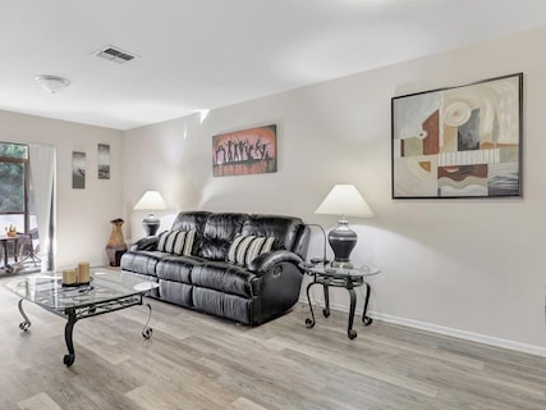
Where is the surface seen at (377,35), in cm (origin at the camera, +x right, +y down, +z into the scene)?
(81, -134, 280)

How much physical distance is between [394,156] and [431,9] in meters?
1.29

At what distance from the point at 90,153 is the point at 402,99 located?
16.3 feet

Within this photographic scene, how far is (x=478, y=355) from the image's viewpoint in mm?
2800

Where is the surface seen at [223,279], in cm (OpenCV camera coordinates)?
(-49, 71, 327)

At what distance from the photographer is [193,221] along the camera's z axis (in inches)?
182

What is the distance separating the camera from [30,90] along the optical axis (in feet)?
12.3

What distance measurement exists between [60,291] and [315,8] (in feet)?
9.84

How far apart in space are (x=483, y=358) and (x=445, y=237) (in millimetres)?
947

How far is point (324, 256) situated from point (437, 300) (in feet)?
3.66

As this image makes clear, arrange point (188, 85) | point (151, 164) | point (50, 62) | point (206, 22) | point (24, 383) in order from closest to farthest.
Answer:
point (24, 383), point (206, 22), point (50, 62), point (188, 85), point (151, 164)

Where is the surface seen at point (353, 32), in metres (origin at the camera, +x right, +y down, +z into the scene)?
(0.61, -1.34, 2.73)

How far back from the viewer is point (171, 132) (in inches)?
212

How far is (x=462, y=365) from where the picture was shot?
2.62m

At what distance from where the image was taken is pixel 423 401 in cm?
214

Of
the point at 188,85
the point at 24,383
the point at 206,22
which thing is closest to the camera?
the point at 24,383

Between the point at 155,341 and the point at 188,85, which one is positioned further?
the point at 188,85

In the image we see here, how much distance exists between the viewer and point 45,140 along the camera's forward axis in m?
5.06

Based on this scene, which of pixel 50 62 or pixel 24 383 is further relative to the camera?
pixel 50 62

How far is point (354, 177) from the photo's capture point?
3.67 m

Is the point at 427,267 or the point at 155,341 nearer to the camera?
the point at 155,341

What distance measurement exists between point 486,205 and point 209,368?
2.53 meters

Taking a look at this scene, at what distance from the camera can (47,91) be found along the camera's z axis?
371 cm
